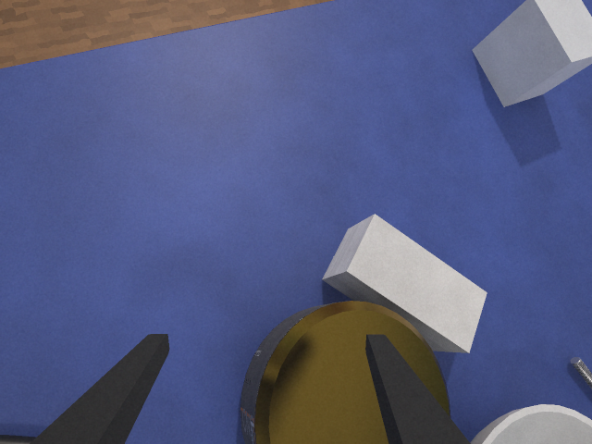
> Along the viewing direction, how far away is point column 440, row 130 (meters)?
Approximately 0.246 m.
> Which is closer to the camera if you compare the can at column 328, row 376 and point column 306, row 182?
The can at column 328, row 376.
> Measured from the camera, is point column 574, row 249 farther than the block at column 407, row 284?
Yes.
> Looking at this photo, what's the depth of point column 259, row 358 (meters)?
Approximately 0.152 m.
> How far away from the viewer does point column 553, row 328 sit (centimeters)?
Approximately 23.1 cm.
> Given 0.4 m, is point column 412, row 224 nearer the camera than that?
Yes.
